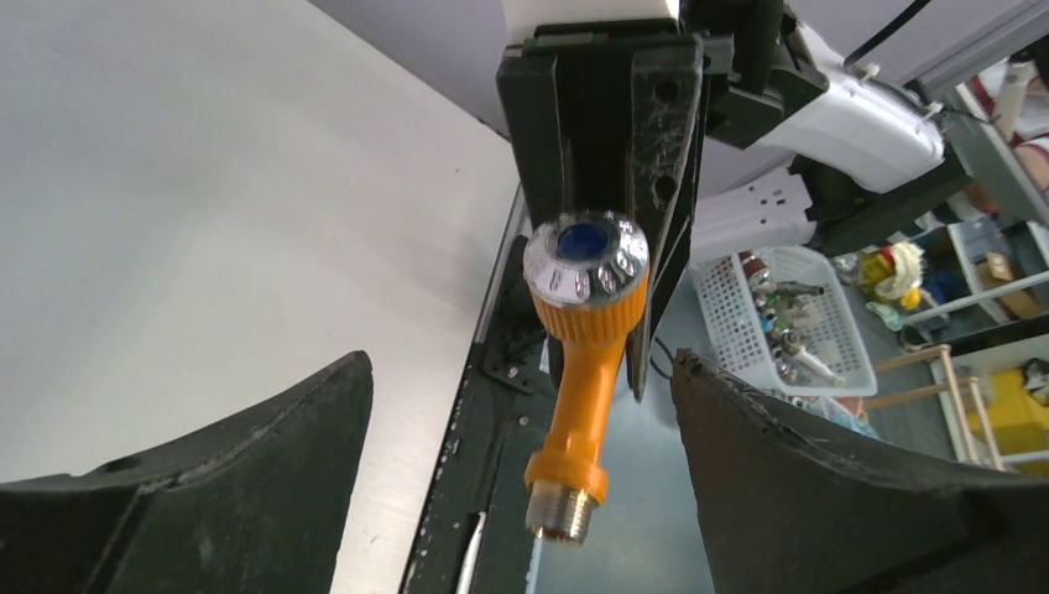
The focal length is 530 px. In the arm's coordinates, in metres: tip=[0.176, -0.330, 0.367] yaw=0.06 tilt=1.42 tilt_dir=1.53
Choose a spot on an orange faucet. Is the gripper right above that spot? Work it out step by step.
Orange faucet: pixel (588, 248)
Spot straight below the gripper: (266, 510)
Gap right in the picture ≈ 0.014 m
Gap up in the picture ≈ 0.034 m
Picture right, in the arm's axes = (cos(yaw), sin(yaw)) = (cos(0.06), sin(0.06)) = (0.998, 0.060)
Picture up, in the arm's axes = (-sin(yaw), cos(yaw)) = (-0.060, 0.998)
Move = gap right × picture right + gap up × picture up = 0.014 × (0.998, 0.060) + 0.034 × (-0.060, 0.998) = (0.012, 0.035) m
Target = tip + move = (0.176, -0.330) + (0.012, 0.035) = (0.188, -0.295) m
Length of the move = √(0.012² + 0.035²) = 0.037 m
Lined up (within 0.02 m)? 0.037 ≥ 0.02, so no
